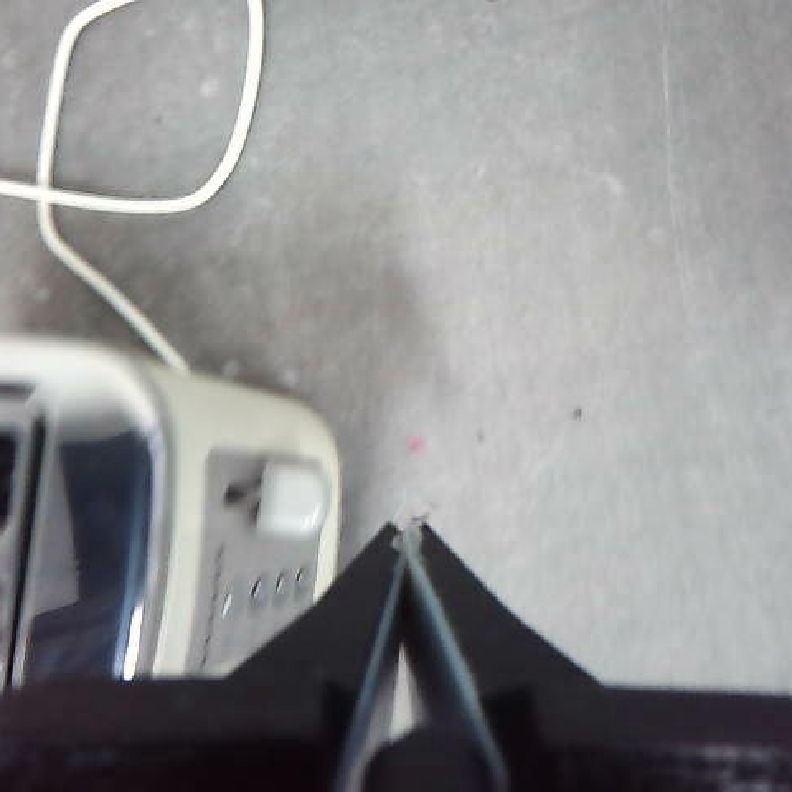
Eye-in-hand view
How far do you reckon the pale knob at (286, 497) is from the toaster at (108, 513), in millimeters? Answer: Just about 71 millimeters.
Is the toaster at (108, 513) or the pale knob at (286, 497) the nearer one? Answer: That's the toaster.
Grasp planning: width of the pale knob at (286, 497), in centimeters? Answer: Probably around 2.8 centimeters.
